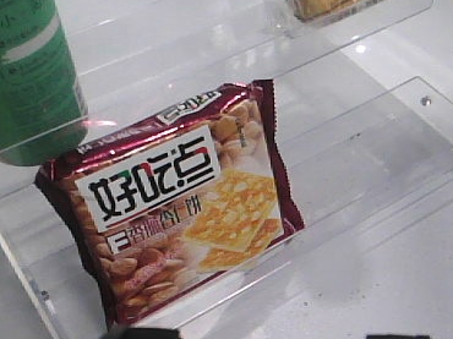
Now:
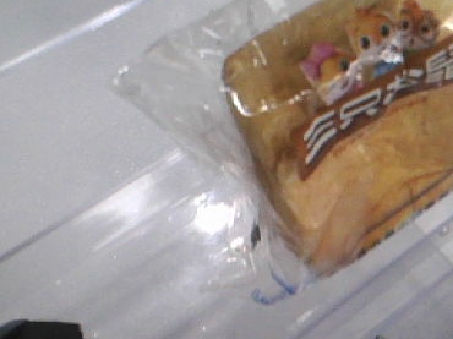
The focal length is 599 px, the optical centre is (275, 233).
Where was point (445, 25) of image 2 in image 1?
out of view
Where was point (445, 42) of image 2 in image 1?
out of view
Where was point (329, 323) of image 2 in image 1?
[327, 129]
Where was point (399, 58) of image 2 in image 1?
out of view
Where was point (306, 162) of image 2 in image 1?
out of view
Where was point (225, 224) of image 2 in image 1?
hidden
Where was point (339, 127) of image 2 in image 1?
out of view
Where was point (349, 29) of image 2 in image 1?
out of view
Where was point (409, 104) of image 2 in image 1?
out of view
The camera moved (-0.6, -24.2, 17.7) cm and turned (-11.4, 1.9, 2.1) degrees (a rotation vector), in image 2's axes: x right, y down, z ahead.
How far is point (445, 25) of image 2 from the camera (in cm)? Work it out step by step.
In image 1: out of view, so can't triangulate
Depth by eye ≈ 16.3 cm
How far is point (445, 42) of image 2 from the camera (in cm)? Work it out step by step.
In image 1: out of view, so can't triangulate
Depth by eye ≈ 16.3 cm
